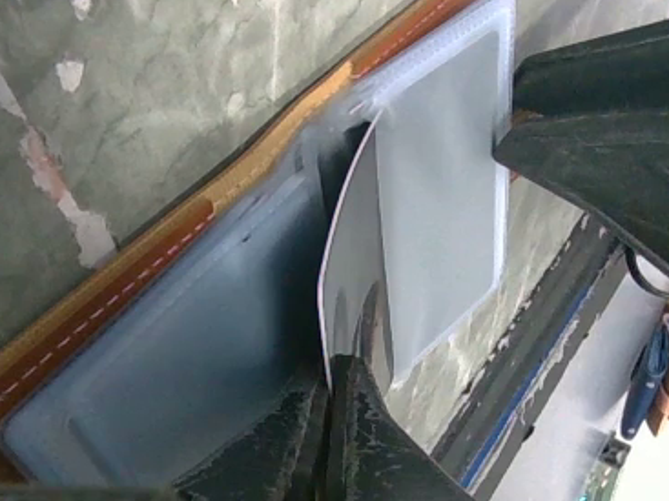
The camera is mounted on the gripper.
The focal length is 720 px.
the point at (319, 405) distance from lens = 11.9 centimetres
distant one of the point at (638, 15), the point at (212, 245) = the point at (638, 15)
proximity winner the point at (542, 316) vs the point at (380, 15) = the point at (380, 15)
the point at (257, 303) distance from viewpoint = 12.8 centimetres
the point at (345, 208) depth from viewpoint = 13.7 centimetres
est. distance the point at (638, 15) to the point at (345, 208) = 21.7 centimetres
